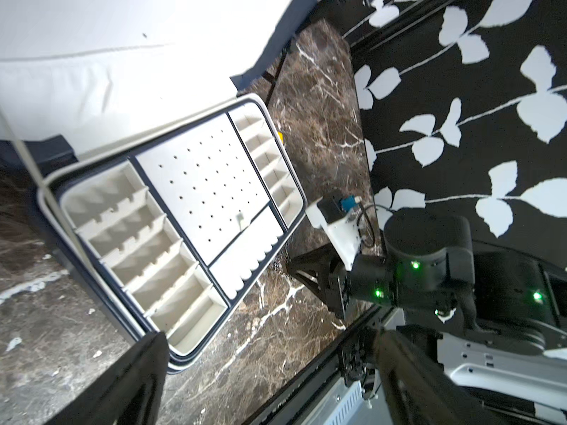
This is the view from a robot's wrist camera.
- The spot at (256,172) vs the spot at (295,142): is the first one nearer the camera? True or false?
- True.
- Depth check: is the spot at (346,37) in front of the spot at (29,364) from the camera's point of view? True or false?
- False.
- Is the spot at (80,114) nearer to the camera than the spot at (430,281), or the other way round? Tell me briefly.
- Should be the spot at (80,114).
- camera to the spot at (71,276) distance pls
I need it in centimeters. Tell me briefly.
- Somewhere near 18.6 centimeters.
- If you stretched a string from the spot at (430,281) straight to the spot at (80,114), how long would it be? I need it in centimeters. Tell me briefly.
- Close to 30.6 centimeters.
